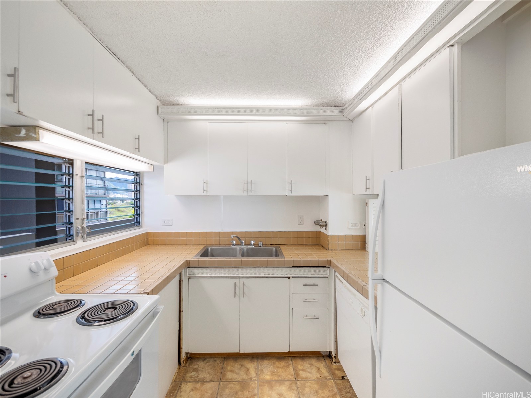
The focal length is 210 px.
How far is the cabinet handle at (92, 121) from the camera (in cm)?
128.5
